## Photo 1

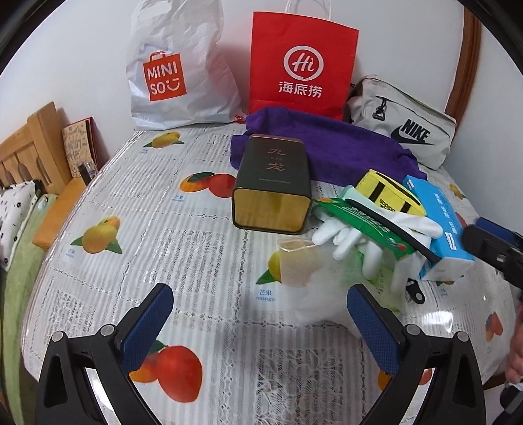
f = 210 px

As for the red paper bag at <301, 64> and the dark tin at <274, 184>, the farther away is the red paper bag.
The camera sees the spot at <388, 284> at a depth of 16.4 cm.
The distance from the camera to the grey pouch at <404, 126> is 39.7 cm.
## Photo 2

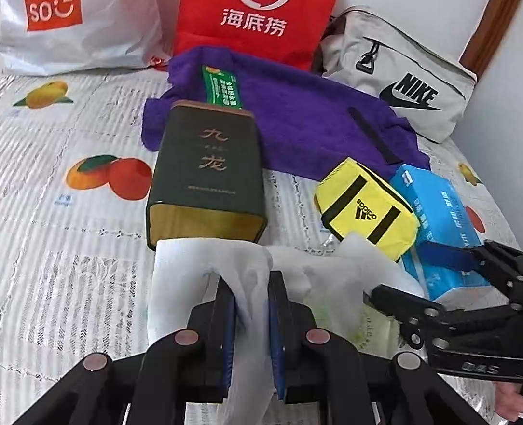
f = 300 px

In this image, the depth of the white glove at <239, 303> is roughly 10.9 cm.
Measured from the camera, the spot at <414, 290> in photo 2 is 20.6 cm away.
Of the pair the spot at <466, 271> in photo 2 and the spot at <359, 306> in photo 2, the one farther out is the spot at <466, 271> in photo 2.
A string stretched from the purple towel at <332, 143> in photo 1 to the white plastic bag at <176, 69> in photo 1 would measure 34.7 cm.
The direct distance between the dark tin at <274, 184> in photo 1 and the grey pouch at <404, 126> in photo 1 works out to 43.7 cm.
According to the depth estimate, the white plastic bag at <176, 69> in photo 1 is 28.9 cm from the camera.
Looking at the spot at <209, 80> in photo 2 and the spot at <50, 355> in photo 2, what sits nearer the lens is the spot at <50, 355> in photo 2.
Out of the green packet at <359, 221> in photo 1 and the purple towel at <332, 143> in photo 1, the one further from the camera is the purple towel.
